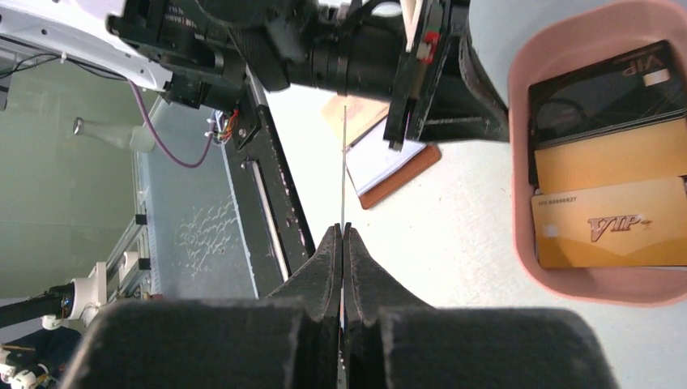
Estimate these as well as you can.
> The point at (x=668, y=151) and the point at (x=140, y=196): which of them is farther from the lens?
point at (x=140, y=196)
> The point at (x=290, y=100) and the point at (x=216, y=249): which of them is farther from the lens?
point at (x=216, y=249)
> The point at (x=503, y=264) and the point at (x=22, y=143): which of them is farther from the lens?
point at (x=22, y=143)
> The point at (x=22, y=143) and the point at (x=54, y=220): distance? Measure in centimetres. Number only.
39
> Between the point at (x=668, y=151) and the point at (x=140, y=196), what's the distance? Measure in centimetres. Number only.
104
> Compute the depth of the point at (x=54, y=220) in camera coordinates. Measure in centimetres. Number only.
143
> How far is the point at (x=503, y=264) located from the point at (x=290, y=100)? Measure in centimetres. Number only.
37
